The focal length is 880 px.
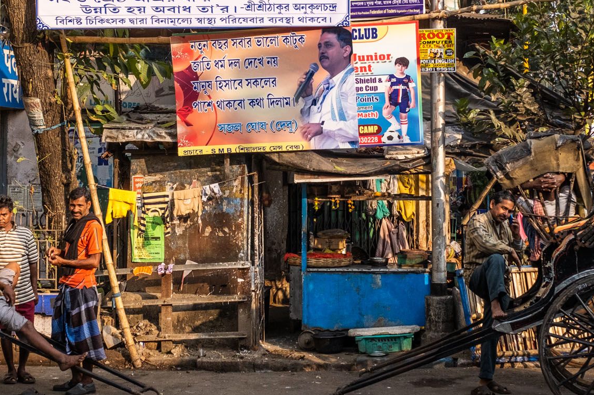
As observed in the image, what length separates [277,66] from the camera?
366 inches

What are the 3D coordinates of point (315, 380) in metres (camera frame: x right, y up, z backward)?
(0.18, -1.75, -8.63)

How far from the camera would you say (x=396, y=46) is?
9570 millimetres

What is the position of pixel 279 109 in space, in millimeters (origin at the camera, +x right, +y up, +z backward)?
(-184, 936, -9334)

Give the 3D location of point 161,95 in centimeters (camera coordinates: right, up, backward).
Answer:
(-192, 144, -1229)

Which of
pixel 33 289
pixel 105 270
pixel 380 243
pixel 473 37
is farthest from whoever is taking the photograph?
pixel 473 37

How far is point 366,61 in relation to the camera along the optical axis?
9.57 meters

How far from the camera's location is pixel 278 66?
30.5ft

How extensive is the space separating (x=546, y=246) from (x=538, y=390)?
1.51m

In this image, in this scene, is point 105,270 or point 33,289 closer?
point 33,289

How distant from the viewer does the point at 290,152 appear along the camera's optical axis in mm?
9699

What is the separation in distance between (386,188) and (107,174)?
4.23 metres

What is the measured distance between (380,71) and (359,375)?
324 centimetres

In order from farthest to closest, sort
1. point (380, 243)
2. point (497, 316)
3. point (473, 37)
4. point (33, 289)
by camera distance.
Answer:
point (473, 37) > point (380, 243) > point (33, 289) > point (497, 316)

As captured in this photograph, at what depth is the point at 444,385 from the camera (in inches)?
329

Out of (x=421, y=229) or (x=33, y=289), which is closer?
(x=33, y=289)

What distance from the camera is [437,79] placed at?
9.47m

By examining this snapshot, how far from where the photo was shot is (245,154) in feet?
32.2

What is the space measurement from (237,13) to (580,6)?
3.69 m

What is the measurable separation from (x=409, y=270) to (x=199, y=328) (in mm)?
2428

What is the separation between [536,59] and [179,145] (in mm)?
4168

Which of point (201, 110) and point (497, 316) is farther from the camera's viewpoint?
point (201, 110)

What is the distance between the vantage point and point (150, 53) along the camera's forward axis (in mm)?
12413
